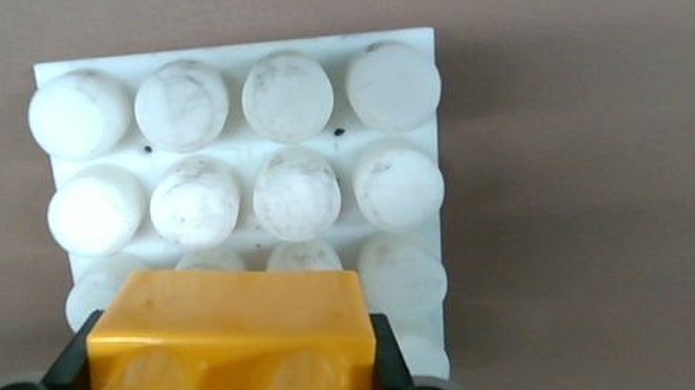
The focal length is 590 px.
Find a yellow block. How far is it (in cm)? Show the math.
Pixel: (226, 371)
Opposite edges: (91, 371), (371, 371)
Size in the image = 371 - 91 = 280 px
Real size ~ 6.3 cm
Distance from the camera = focal length * real size / size in the image = 590 * 6.3 / 280 = 13.3 cm
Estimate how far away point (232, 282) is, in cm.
15.6
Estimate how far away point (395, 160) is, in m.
0.182
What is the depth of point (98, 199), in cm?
18.3
